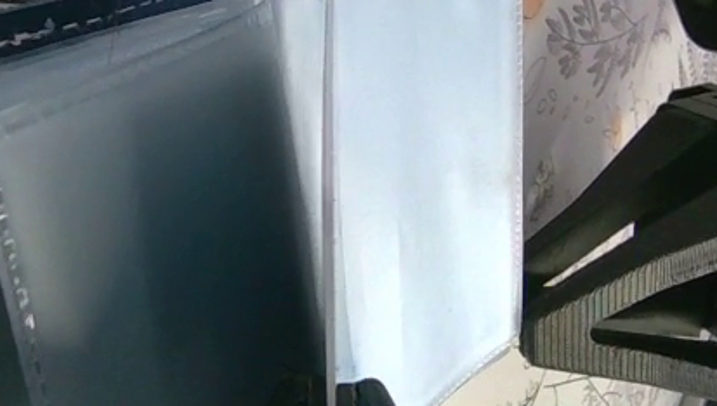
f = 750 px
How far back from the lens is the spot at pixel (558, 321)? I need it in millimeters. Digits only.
183
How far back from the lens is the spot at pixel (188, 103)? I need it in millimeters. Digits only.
79
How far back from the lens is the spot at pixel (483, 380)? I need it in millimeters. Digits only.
208
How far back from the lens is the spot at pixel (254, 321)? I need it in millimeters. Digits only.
96
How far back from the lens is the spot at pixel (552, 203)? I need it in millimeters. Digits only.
237
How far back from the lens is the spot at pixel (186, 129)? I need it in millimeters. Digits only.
79
